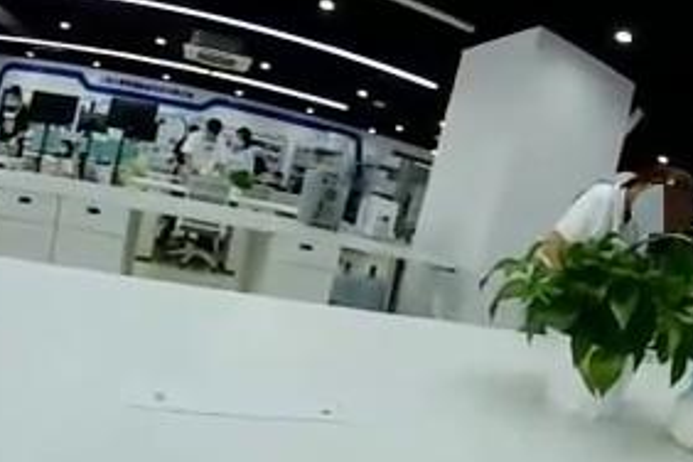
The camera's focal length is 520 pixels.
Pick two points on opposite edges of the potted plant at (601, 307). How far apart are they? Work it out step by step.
Actual size ≈ 22.7 cm
Edge pixels: (577, 243), (628, 377)
Size in the image = √((628 - 577)² + (377 - 243)²) = 143 px
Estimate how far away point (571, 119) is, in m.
3.166
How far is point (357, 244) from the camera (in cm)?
302.0
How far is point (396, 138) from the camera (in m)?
5.570
